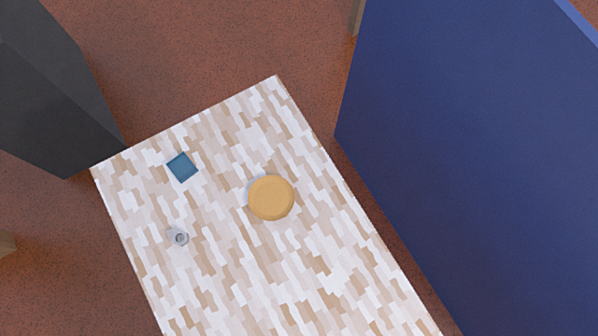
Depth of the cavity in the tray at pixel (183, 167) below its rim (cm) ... 1 cm
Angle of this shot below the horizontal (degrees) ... 73 deg
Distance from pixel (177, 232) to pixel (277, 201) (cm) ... 27 cm
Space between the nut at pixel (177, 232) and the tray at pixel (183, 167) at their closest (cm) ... 13 cm
